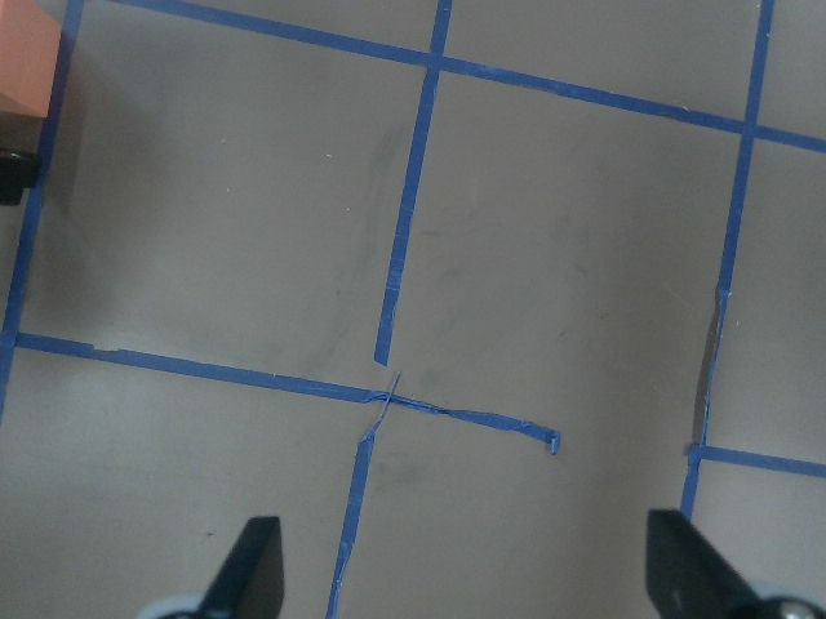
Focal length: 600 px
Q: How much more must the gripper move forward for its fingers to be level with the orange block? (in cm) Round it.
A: That'd be 23 centimetres.
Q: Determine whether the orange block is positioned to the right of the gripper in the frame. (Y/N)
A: N.
